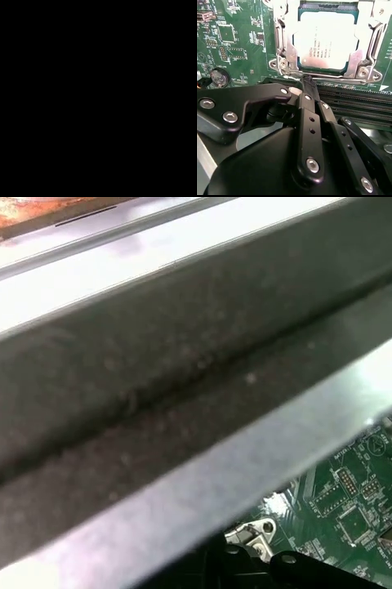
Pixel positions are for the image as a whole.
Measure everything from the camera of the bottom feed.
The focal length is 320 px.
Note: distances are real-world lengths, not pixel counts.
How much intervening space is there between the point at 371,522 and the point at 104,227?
249 mm

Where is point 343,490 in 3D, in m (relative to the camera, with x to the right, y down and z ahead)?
(0.084, 0.056, 0.185)

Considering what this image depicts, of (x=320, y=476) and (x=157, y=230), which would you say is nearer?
(x=320, y=476)

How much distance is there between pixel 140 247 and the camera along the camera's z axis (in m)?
0.22

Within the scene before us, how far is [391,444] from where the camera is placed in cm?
19.9

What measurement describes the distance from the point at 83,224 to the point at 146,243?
0.04 metres

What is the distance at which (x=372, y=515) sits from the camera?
185 mm

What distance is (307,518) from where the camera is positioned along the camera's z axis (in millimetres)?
177

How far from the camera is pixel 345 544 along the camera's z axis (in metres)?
0.18

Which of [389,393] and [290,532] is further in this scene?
[290,532]

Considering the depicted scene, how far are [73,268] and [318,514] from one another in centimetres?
21.0

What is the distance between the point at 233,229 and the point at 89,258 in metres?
0.11

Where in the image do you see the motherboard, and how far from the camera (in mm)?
[364,499], 186 mm

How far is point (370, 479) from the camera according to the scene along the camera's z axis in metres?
0.19

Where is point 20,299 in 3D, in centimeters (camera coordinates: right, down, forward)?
(-10.8, -5.8, 19.5)

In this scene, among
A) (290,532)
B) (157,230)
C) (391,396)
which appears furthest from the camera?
(157,230)

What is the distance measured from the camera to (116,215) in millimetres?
222

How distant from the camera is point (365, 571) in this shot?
0.18m
